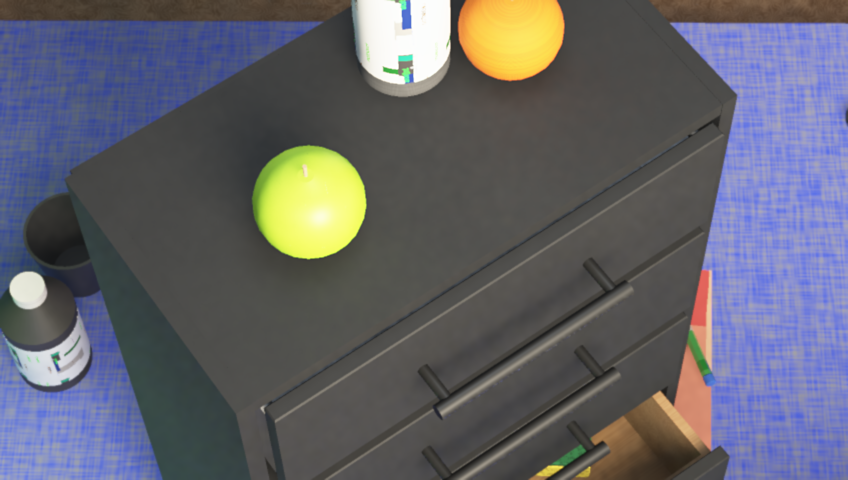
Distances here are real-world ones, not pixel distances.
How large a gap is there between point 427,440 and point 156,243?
0.816 feet

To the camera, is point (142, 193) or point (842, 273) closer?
point (142, 193)

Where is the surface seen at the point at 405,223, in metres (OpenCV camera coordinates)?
(-0.011, -0.010, 1.283)

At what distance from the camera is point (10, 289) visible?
183.4 centimetres

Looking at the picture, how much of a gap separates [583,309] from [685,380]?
2.078ft

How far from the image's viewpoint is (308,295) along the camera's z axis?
126.0 cm

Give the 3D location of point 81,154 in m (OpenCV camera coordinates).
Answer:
(-0.336, -0.084, 2.068)

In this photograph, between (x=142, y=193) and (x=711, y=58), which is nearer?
(x=142, y=193)

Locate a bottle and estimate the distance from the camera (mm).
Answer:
[45, 332], 1854 mm

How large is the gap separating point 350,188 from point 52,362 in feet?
2.395

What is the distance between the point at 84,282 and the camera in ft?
6.416

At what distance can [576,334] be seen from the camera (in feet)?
4.701

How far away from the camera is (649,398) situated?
168.6 cm

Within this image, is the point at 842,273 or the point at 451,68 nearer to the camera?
the point at 451,68

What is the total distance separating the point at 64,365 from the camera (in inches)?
75.01

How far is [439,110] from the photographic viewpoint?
1.323 meters

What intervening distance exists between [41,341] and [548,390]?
56.6cm

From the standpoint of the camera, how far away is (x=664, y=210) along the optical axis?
1361mm
